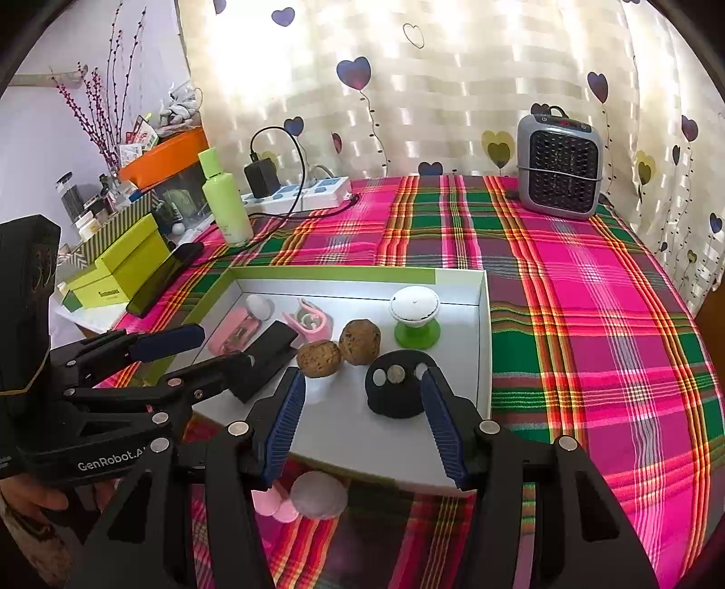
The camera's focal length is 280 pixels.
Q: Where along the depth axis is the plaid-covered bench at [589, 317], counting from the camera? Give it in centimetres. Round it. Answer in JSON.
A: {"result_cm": 17}
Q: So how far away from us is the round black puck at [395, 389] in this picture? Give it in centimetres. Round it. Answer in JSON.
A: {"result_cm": 15}
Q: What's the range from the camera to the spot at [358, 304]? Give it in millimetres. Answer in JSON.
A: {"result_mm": 234}
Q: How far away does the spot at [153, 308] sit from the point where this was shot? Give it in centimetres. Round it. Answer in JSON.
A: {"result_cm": 32}
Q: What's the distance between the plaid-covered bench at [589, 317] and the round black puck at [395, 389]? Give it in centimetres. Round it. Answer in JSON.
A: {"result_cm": 17}
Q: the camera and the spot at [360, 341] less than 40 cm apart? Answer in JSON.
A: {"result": true}
